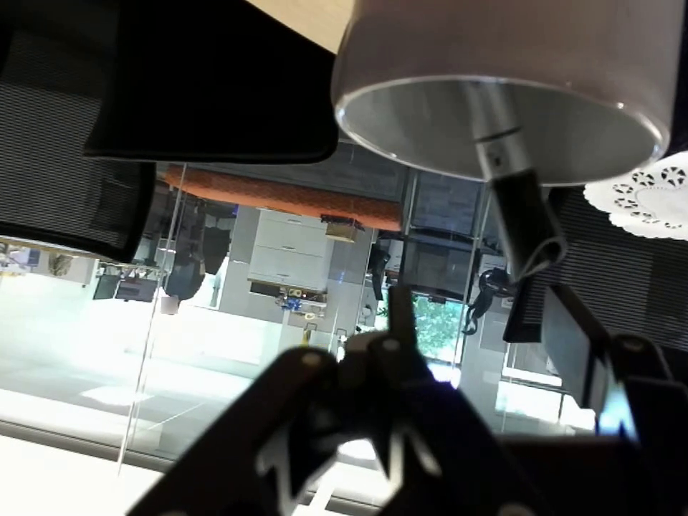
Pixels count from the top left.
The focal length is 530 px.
What's farther from the viewpoint: the point at x=415, y=417 or the point at x=408, y=235?
(A) the point at x=408, y=235
(B) the point at x=415, y=417
(A) the point at x=408, y=235
How far off is the point at x=160, y=254 from whoever took this picture?
(A) 5.06 m
(B) 3.51 m
(A) 5.06 m
The point at x=11, y=82 and the point at x=312, y=179: which of them is farther from the lens?
(A) the point at x=312, y=179
(B) the point at x=11, y=82
(A) the point at x=312, y=179
Tell me the distance from the viewpoint to the point at x=161, y=335.
(A) 2.96 m
(B) 5.33 m
(C) 9.60 m
(D) 1.64 m
(B) 5.33 m
Tell me the distance from the camera to the point at x=216, y=378.
(A) 9.25 m
(B) 15.55 m
(C) 5.50 m
(C) 5.50 m
